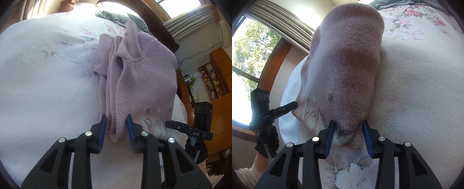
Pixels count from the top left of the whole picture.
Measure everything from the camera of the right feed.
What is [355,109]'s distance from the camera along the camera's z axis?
108mm

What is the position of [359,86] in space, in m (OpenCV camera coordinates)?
(0.014, -0.015, 0.106)

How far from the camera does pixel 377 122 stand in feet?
0.380

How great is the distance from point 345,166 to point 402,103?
0.431 ft

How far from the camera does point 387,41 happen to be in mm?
151

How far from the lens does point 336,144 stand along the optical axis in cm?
11.6

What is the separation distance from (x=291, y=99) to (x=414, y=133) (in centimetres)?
46.9

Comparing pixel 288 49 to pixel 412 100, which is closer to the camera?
pixel 412 100

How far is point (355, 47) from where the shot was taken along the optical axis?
94mm

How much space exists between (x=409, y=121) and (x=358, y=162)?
3.65 inches

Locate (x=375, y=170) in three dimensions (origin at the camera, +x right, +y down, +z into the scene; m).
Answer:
(0.039, 0.099, 0.090)

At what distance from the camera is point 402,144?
0.064 m

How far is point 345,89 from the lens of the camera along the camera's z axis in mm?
108

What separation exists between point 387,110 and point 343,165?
0.382ft

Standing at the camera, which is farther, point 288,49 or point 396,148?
point 288,49

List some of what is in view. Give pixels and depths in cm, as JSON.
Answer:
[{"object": "folded pink knitted sweater", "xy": [348, 65], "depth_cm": 10.3}, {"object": "floral bedspread", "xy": [420, 87], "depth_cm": 9.0}]

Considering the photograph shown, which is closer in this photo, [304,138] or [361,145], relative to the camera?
[361,145]

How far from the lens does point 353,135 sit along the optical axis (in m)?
0.112
